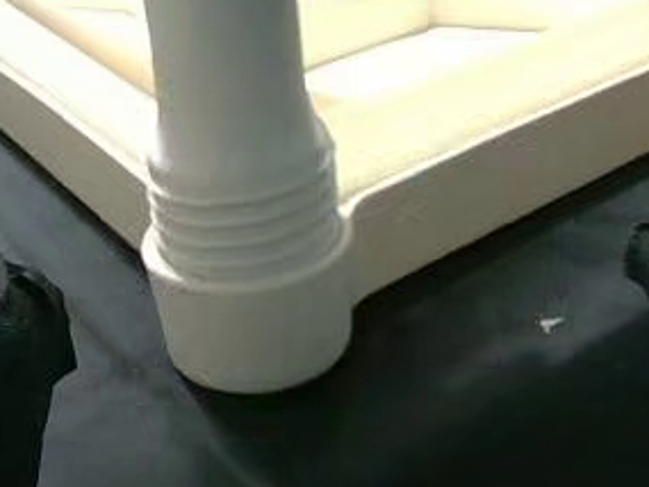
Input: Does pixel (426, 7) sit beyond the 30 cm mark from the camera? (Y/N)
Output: Y.
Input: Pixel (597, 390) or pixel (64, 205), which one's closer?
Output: pixel (597, 390)
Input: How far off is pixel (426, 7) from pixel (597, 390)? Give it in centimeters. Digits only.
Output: 27.7
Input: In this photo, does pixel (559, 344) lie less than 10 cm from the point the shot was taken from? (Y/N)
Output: N.
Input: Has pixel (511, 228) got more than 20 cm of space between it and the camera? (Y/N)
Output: Y.
